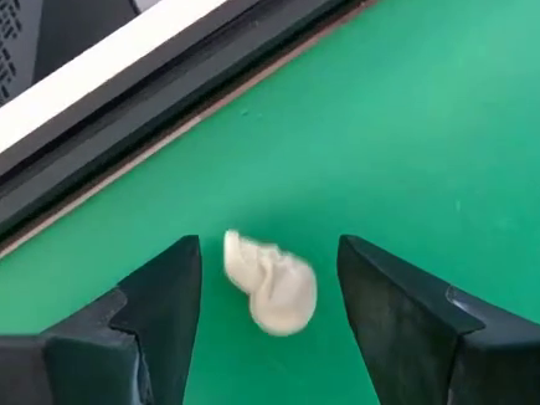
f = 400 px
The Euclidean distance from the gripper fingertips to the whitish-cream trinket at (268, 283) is 13 mm.
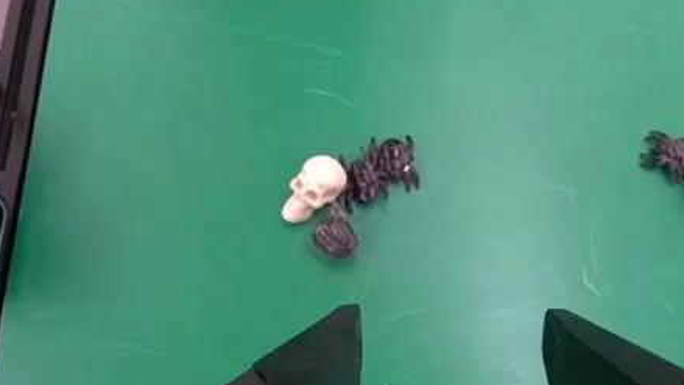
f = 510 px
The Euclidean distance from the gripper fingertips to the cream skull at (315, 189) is 138 mm.
